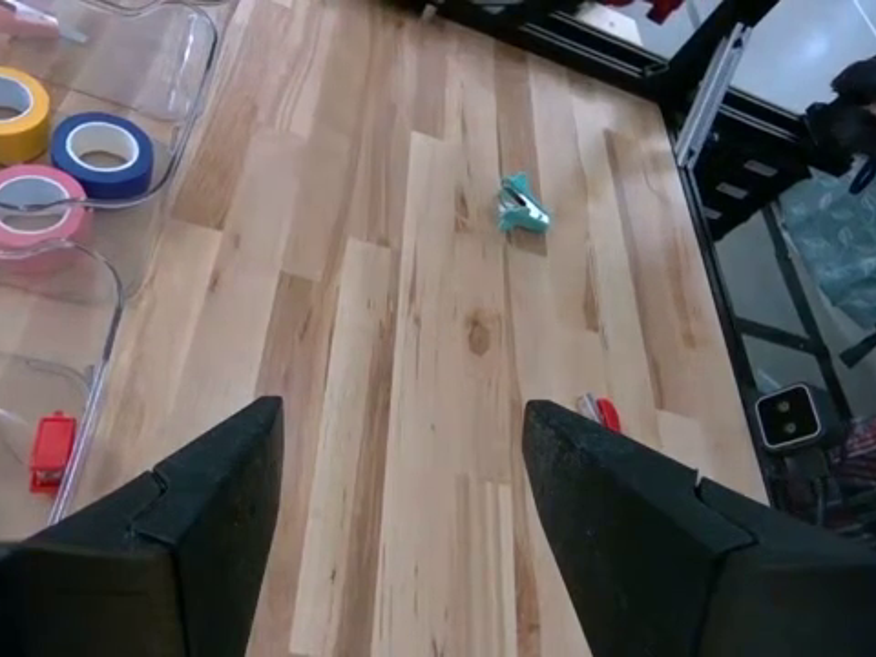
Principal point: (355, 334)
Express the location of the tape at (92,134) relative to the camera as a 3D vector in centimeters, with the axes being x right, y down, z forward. [-17.2, -13.1, 38.5]
